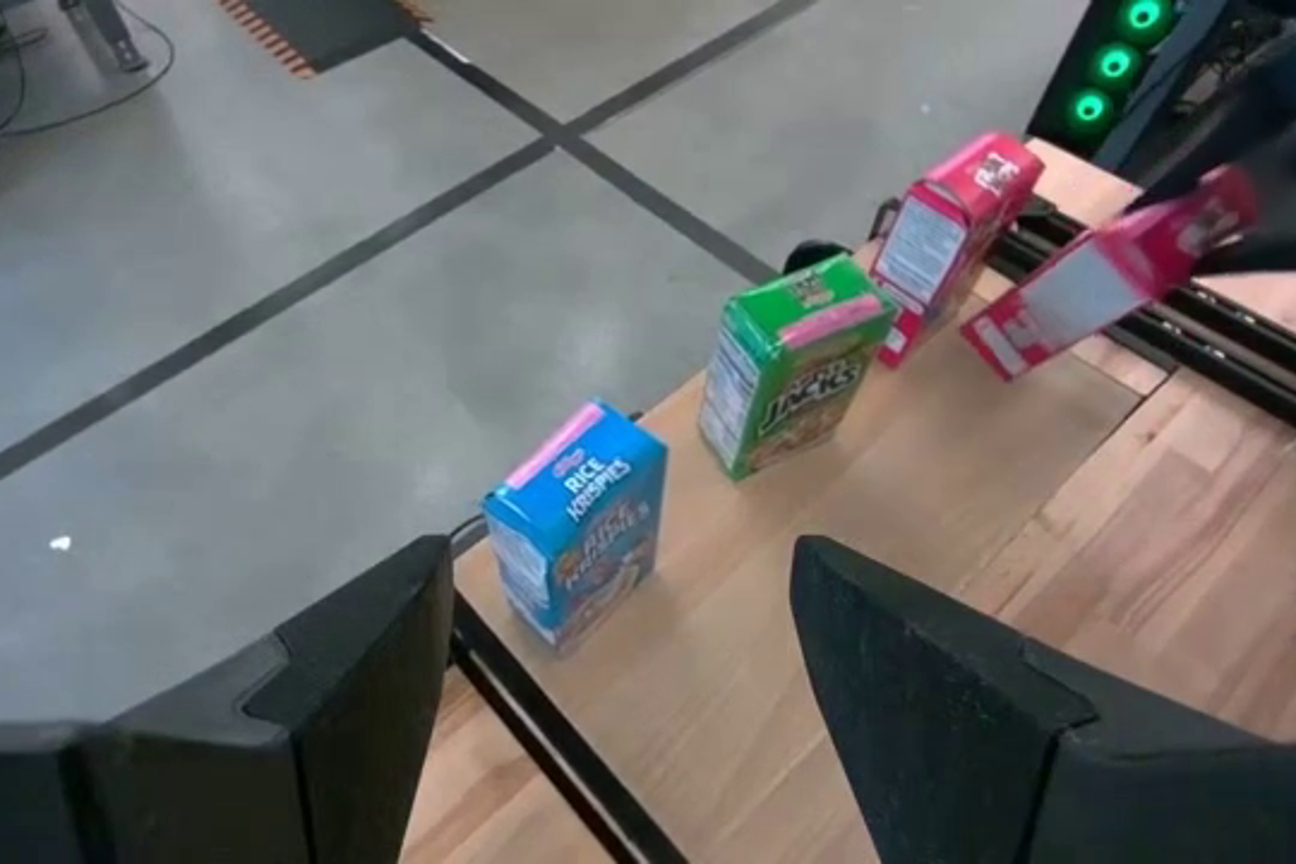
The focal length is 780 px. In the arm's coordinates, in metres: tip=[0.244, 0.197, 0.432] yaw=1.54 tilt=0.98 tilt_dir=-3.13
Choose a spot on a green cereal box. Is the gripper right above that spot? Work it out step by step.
Green cereal box: at (805, 325)
Spot straight below the gripper: below the picture
Error right in the picture: about 0.092 m
Error up in the picture: about 0.209 m
Picture right, in the arm's axes = (cos(yaw), sin(yaw)) = (cos(1.54), sin(1.54)) = (0.031, 1.000)
Picture up, in the arm's axes = (-sin(yaw), cos(yaw)) = (-1.000, 0.031)
Move = error right * picture right + error up * picture up = 0.092 * (0.031, 1.000) + 0.209 * (-1.000, 0.031) = (-0.206, 0.098) m
Target = tip + move = (0.244, 0.197) + (-0.206, 0.098) = (0.038, 0.295) m
Length of the move = sqrt((-0.206)^2 + 0.098^2) = 0.228 m
Lined up (within 0.02 m)? 0.228 >= 0.02, so no
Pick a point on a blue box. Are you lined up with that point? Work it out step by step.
Blue box: at (574, 505)
Spot straight below the gripper: below the picture
Error right in the picture: about -0.017 m
Error up in the picture: about 0.114 m
Picture right, in the arm's axes = (cos(yaw), sin(yaw)) = (cos(1.54), sin(1.54)) = (0.031, 1.000)
Picture up, in the arm's axes = (-sin(yaw), cos(yaw)) = (-1.000, 0.031)
Move = error right * picture right + error up * picture up = -0.017 * (0.031, 1.000) + 0.114 * (-1.000, 0.031) = (-0.115, -0.013) m
Target = tip + move = (0.244, 0.197) + (-0.115, -0.013) = (0.129, 0.184) m
Length of the move = sqrt((-0.115)^2 + (-0.013)^2) = 0.116 m
Lined up (within 0.02 m)? 0.116 >= 0.02, so no
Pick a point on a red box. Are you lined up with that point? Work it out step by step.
Red box: at (1129, 260)
Spot straight below the gripper: below the picture
Error right in the picture: about 0.242 m
Error up in the picture: about 0.229 m
Picture right, in the arm's axes = (cos(yaw), sin(yaw)) = (cos(1.54), sin(1.54)) = (0.031, 1.000)
Picture up, in the arm's axes = (-sin(yaw), cos(yaw)) = (-1.000, 0.031)
Move = error right * picture right + error up * picture up = 0.242 * (0.031, 1.000) + 0.229 * (-1.000, 0.031) = (-0.221, 0.249) m
Target = tip + move = (0.244, 0.197) + (-0.221, 0.249) = (0.023, 0.446) m
Length of the move = sqrt((-0.221)^2 + 0.249^2) = 0.333 m
Lined up (within 0.02 m)? 0.333 >= 0.02, so no
